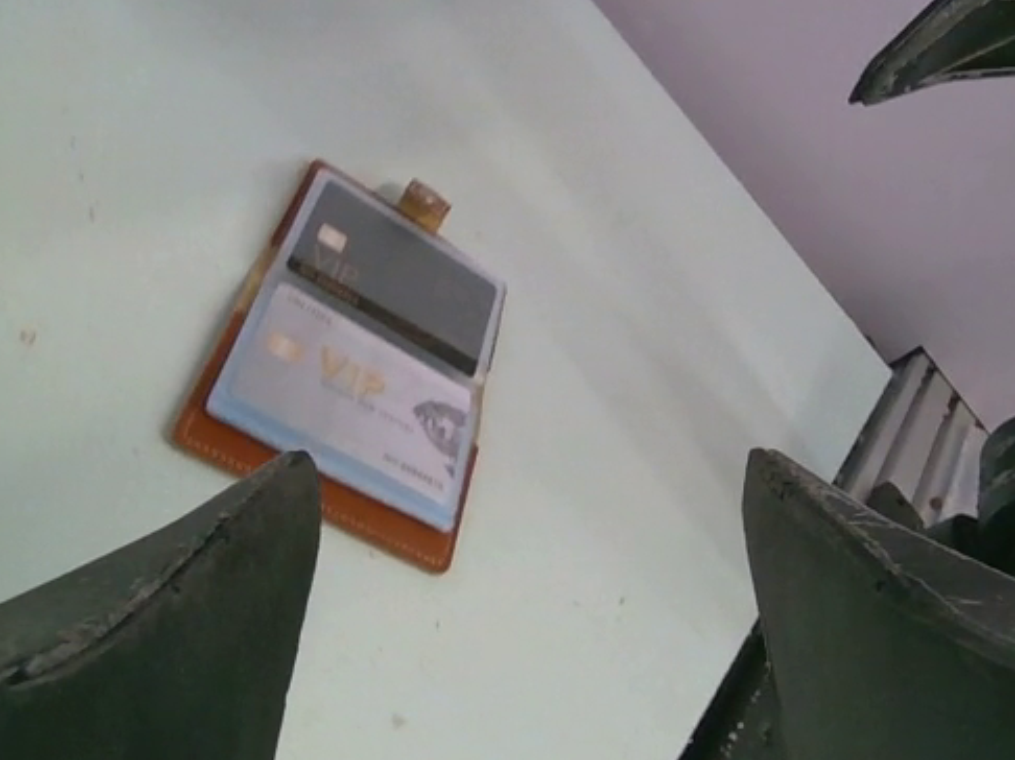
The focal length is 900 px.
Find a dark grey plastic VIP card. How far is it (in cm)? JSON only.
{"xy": [366, 255], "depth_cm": 35.7}
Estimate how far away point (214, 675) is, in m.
0.10
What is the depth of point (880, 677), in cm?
9.0
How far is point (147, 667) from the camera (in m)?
0.08
